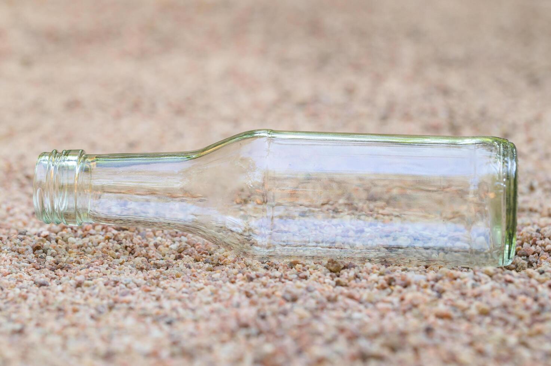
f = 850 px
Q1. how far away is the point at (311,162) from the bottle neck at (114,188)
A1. Around 77 mm.

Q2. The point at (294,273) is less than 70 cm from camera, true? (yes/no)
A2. Yes.

